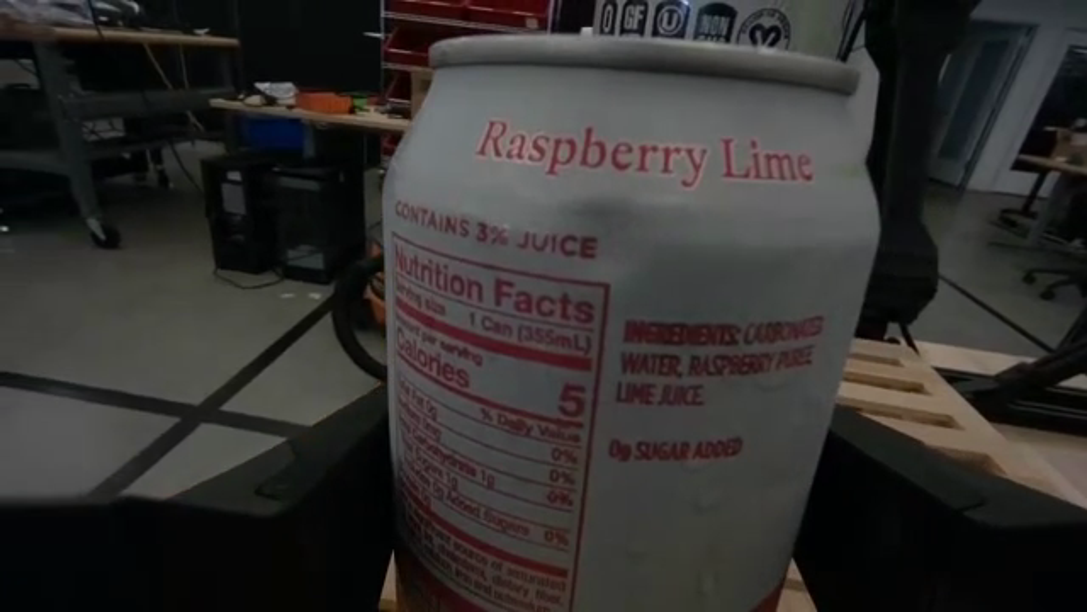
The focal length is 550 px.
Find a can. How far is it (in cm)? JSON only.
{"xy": [632, 218], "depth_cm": 5.5}
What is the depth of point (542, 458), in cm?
6.6
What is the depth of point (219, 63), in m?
3.20
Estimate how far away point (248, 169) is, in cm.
240.8
